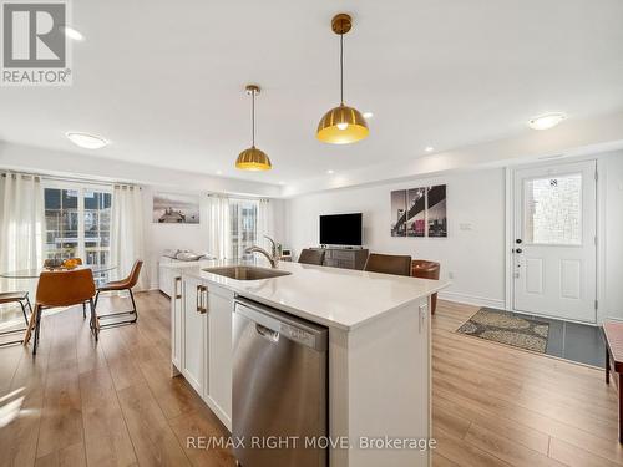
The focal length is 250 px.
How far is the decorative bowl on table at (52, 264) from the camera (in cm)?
327.4
